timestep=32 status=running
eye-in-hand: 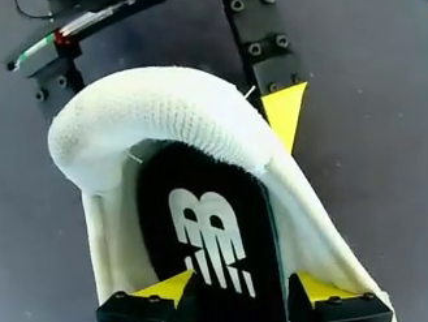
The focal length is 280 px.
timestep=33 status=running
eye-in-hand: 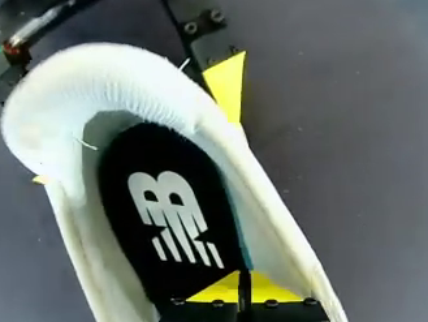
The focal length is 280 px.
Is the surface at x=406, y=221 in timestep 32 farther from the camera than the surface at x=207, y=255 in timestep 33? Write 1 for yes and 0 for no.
1
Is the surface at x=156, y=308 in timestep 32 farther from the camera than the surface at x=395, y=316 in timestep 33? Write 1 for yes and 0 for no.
0
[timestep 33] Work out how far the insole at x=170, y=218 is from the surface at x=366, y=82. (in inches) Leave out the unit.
6.1
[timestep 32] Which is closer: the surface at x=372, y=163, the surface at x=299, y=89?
surface at x=299, y=89
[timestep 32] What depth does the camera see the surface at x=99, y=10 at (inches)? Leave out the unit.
3.6
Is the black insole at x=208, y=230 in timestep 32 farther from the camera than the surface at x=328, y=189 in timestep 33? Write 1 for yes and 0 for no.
0
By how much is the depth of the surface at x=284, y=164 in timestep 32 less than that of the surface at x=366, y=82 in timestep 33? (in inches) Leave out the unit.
3.3
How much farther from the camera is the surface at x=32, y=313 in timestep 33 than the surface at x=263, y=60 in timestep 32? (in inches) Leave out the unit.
2.4
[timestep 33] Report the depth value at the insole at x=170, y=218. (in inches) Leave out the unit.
4.8
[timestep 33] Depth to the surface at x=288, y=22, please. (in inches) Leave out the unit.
6.5
